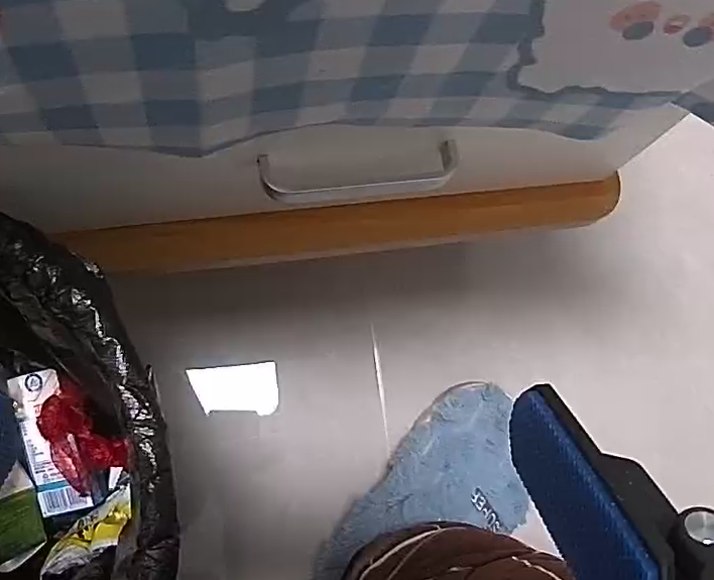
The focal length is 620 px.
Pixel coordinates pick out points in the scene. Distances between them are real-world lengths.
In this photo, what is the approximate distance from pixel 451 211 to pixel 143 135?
9.69 inches

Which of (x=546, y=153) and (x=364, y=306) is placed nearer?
(x=546, y=153)

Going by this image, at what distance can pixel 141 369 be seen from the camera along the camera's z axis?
249 mm

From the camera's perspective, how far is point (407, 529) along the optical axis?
44.9 cm

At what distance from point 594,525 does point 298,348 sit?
0.450 m

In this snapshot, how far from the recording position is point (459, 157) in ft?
1.059

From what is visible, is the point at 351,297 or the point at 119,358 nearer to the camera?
the point at 119,358

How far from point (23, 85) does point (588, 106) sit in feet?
0.589

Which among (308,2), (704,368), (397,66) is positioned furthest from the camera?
(704,368)

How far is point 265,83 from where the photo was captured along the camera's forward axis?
0.515 feet

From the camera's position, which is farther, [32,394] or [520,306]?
[520,306]

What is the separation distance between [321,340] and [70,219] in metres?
0.265

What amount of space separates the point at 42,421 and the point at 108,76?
1.097 ft

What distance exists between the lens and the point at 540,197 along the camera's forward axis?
1.323ft

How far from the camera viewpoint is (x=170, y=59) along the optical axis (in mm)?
137

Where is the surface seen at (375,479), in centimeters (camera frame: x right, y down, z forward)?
(1.9, 16.2, 51.5)

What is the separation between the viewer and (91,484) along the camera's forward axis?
40.5 cm

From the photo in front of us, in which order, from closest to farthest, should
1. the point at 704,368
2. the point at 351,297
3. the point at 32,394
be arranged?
the point at 32,394 < the point at 351,297 < the point at 704,368

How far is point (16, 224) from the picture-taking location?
248mm

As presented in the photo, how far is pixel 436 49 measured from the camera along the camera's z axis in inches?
6.22

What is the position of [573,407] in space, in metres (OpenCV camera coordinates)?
(0.206, 0.113, 0.558)

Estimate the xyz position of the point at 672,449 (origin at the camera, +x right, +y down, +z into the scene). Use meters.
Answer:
(0.329, 0.170, 0.573)

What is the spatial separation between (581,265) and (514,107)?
0.429 m
